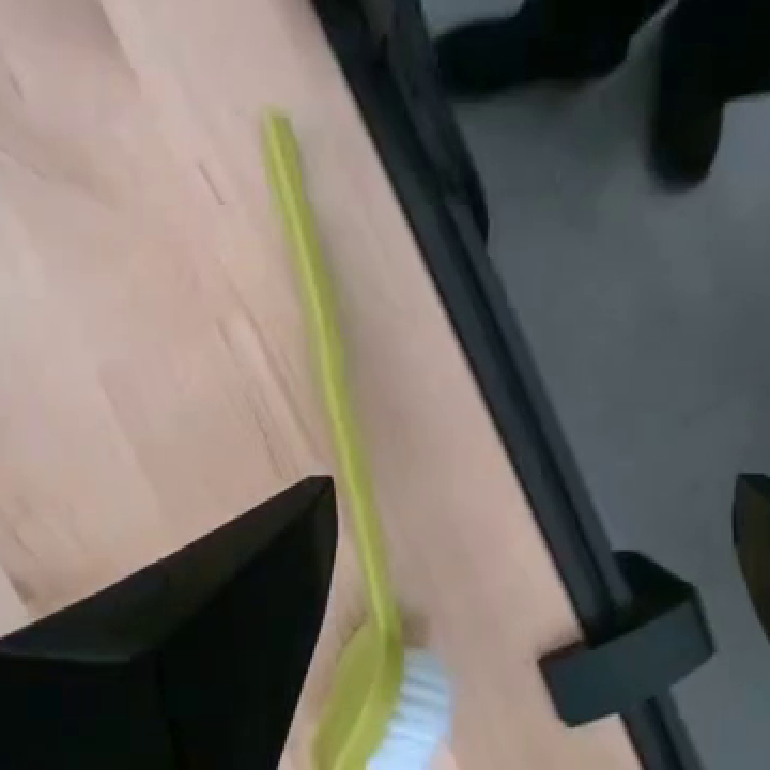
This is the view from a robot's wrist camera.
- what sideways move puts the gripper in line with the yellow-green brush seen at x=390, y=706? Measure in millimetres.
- left by 35 millimeters
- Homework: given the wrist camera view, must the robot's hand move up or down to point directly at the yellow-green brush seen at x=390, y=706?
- down
